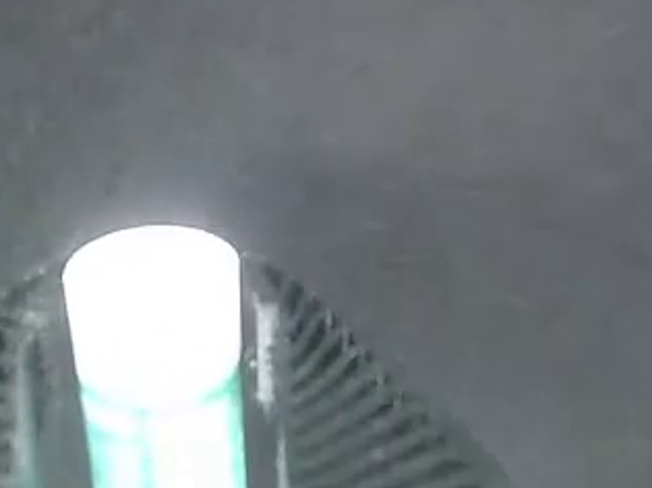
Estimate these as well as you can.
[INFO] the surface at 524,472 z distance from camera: 18.7 cm
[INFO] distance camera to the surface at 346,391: 10.8 cm
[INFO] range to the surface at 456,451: 9.8 cm
